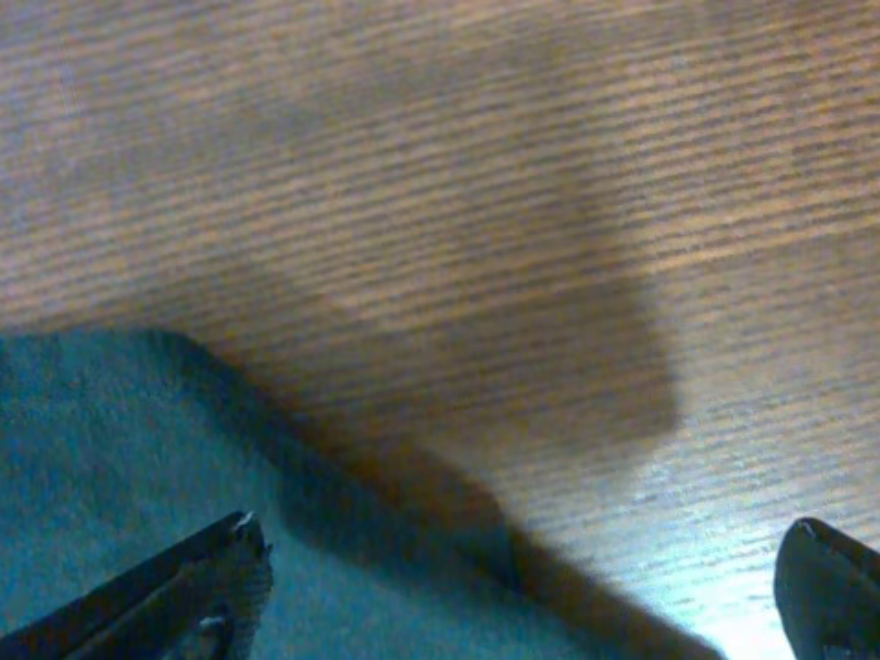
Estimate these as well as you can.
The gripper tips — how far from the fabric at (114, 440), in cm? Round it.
I estimate 9 cm.
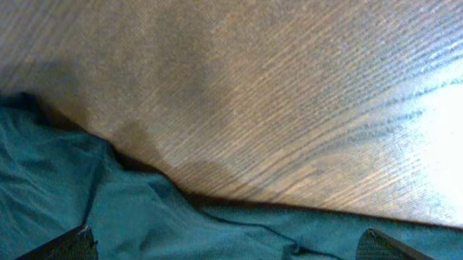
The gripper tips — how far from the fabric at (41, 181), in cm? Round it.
I estimate 20 cm.
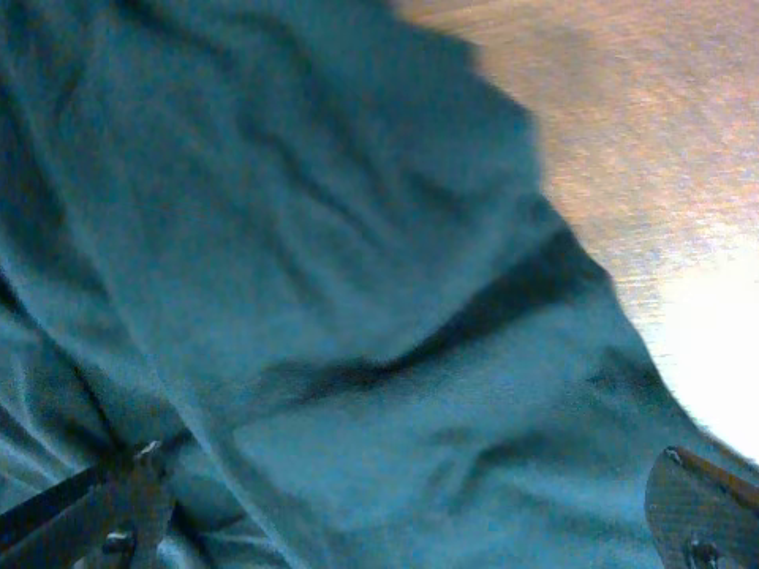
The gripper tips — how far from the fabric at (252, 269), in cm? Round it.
I estimate 13 cm.
